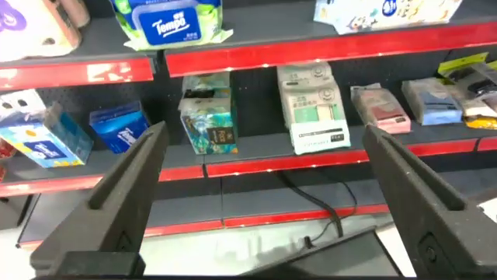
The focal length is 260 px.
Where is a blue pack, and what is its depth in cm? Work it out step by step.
Pixel: (119, 124)
Endpoints: (101, 138), (140, 105)
Span in pixels = √((140 − 101)² + (138 − 105)²) = 51 px
Real span ≈ 15.7 cm
Depth = focal length × real span ÷ span in pixels = 260 × 15.7 ÷ 51 = 80.0 cm
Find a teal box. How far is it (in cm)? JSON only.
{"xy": [43, 133], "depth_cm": 70.6}
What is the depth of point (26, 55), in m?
0.462
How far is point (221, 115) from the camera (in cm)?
65.5
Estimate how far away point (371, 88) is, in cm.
89.6
